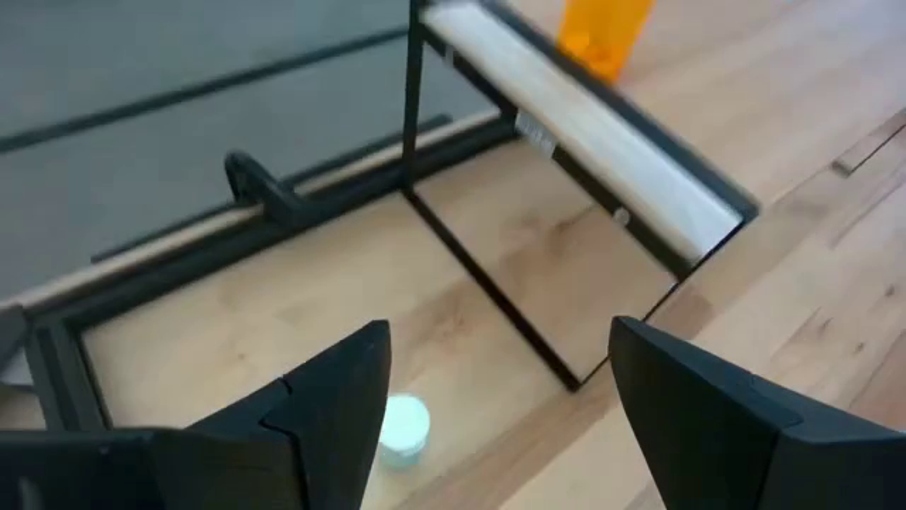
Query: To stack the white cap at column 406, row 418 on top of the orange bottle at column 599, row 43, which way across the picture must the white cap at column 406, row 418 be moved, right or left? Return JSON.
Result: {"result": "right"}
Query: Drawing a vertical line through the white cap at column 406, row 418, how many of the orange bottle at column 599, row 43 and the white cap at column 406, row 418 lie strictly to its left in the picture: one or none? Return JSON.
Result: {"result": "none"}
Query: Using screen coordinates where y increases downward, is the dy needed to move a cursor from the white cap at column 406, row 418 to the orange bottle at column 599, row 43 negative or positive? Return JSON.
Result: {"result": "negative"}
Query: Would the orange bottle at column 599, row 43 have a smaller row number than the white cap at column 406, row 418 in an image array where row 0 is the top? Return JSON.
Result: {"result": "yes"}
